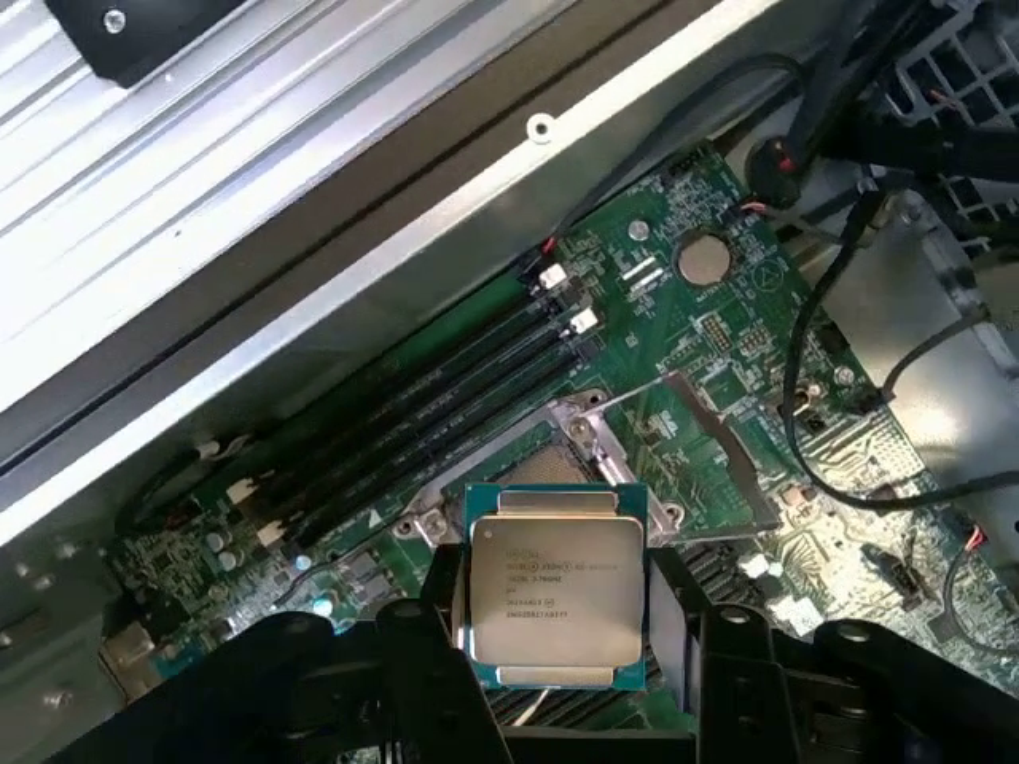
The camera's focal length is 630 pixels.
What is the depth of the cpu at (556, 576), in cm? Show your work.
Actual size ≈ 4.4 cm
Edge pixels: (556, 486), (556, 685)
Size in pixels = 685 − 486 = 199 px
Depth = focal length × actual size / size in pixels = 630 × 4.4 / 199 = 13.9 cm
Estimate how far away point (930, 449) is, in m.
0.264
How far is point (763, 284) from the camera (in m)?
0.251
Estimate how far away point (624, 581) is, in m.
0.141
